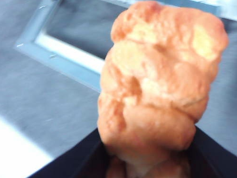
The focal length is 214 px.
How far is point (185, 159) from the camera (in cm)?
9.3
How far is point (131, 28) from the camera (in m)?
0.09
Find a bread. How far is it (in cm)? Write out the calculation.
Position in the image: (161, 77)
Opposite edges: (100, 85), (204, 110)
Apparent size = sqrt((204 - 100)**2 + (110 - 85)**2) = 107 px
Physical size ~ 4.4 cm
Distance from the camera = focal length * physical size / apparent size = 214 * 4.4 / 107 = 8.8 cm
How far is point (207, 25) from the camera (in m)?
0.09
